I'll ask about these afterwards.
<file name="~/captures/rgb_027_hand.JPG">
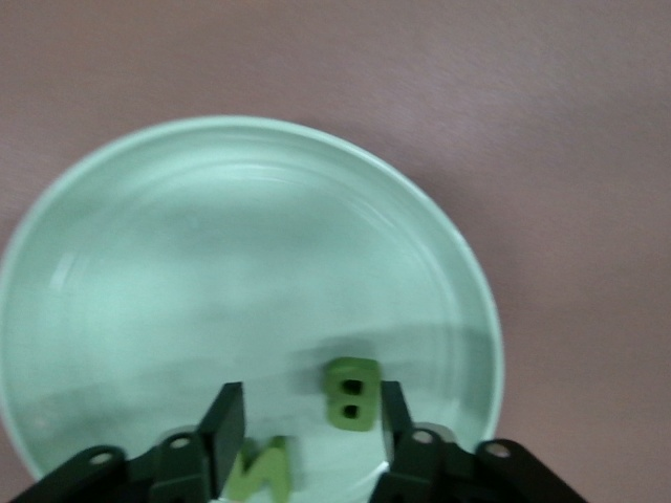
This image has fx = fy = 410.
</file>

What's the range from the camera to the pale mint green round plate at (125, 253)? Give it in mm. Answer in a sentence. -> The pale mint green round plate at (125, 253) lies at roughly 167 millimeters from the camera.
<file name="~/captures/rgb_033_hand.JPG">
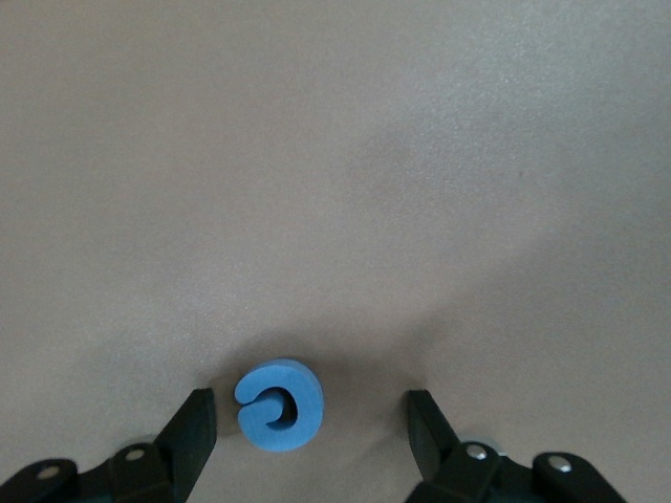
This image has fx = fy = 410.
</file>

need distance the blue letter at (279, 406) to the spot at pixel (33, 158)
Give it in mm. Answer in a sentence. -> Between the blue letter at (279, 406) and the spot at pixel (33, 158), the distance is 137 millimeters.
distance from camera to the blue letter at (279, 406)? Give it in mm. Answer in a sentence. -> Relative to the camera, the blue letter at (279, 406) sits at a depth of 143 millimeters.
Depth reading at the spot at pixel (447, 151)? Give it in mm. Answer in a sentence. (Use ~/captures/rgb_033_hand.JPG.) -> The z-distance from the camera to the spot at pixel (447, 151) is 148 millimeters.
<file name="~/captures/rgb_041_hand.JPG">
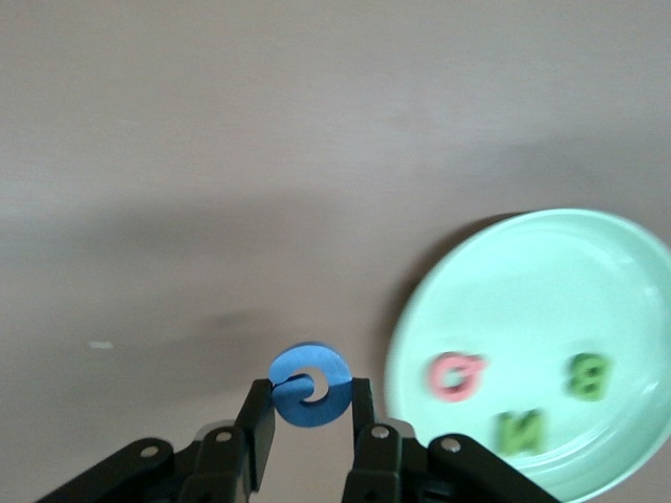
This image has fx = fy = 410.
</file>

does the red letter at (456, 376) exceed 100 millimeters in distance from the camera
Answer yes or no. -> Yes.
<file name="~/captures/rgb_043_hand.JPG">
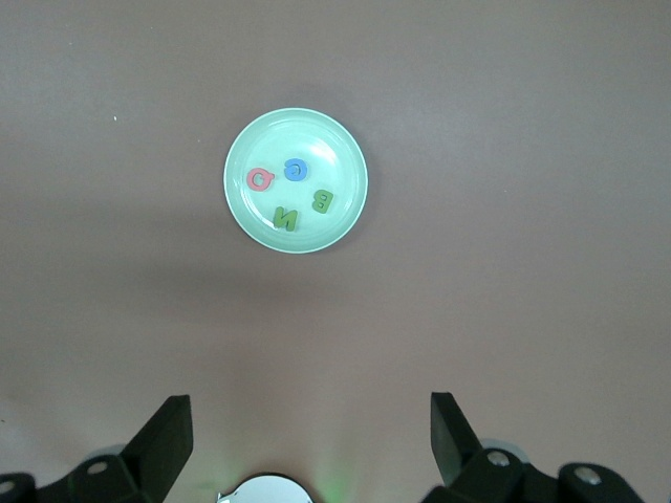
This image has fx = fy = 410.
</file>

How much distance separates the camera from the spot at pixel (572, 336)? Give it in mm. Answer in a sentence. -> The camera sees the spot at pixel (572, 336) at a depth of 627 millimeters.
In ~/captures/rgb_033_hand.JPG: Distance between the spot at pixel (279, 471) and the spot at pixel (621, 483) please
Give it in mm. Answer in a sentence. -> The direct distance between the spot at pixel (279, 471) and the spot at pixel (621, 483) works out to 125 millimeters.
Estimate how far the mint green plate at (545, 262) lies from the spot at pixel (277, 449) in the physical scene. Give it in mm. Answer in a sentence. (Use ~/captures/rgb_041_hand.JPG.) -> In the real scene, the spot at pixel (277, 449) and the mint green plate at (545, 262) are separated by 210 millimeters, point to point.
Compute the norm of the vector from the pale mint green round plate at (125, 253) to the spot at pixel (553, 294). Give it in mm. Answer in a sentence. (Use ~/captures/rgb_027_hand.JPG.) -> The pale mint green round plate at (125, 253) and the spot at pixel (553, 294) sit about 180 millimeters from each other.
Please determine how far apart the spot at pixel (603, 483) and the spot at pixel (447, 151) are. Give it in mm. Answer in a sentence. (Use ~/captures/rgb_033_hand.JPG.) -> The direct distance between the spot at pixel (603, 483) and the spot at pixel (447, 151) works out to 108 millimeters.
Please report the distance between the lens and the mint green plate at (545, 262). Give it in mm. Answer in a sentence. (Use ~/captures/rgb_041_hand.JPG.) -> The camera is separated from the mint green plate at (545, 262) by 256 millimeters.
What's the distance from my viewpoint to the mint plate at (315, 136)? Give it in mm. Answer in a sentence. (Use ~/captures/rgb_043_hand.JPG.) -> From where the picture was taken, the mint plate at (315, 136) is about 564 millimeters away.
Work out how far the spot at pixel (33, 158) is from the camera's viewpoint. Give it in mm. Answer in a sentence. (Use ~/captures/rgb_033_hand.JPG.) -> The spot at pixel (33, 158) has a depth from the camera of 160 millimeters.
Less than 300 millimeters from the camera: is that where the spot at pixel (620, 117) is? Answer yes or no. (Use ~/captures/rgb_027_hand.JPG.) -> Yes.
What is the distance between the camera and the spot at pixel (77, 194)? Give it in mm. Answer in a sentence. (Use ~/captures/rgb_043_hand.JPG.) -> The distance between the lens and the spot at pixel (77, 194) is 587 millimeters.
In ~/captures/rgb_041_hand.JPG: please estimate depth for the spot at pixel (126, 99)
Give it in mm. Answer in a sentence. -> The camera is separated from the spot at pixel (126, 99) by 219 millimeters.
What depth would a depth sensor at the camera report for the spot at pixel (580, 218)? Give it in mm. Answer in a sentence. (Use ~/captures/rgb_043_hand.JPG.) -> Judging by eye, the spot at pixel (580, 218) is 588 millimeters from the camera.
